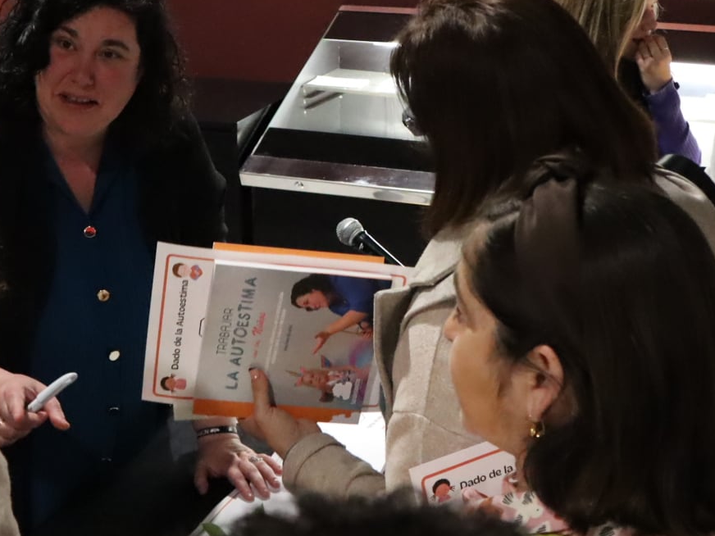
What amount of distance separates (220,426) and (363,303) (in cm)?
51

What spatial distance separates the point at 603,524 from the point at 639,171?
0.67m

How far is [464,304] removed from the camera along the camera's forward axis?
127 cm

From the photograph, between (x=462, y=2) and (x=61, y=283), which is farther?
(x=61, y=283)

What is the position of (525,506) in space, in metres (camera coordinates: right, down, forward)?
(0.16, 0.22, 1.23)

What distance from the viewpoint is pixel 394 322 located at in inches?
65.4

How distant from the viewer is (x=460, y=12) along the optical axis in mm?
1691

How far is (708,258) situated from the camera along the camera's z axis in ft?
3.93

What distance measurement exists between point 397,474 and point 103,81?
935 mm

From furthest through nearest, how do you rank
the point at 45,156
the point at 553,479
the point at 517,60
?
the point at 45,156 > the point at 517,60 > the point at 553,479

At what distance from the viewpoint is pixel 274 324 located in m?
1.77

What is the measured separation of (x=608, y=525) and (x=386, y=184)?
2.17 meters

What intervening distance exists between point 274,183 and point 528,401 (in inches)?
87.1

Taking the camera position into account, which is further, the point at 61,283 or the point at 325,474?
the point at 61,283

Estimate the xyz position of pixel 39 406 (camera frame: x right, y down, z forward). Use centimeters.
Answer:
(-43, 18, 178)

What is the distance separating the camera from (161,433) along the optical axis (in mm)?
2287

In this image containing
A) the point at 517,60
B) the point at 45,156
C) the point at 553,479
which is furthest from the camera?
the point at 45,156

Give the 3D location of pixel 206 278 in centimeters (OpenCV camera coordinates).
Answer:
(-20, 1, 175)

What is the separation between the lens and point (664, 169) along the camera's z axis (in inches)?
71.7

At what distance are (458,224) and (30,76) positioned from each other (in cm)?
89

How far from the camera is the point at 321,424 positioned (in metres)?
2.18

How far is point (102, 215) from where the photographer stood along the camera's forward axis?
7.13 feet
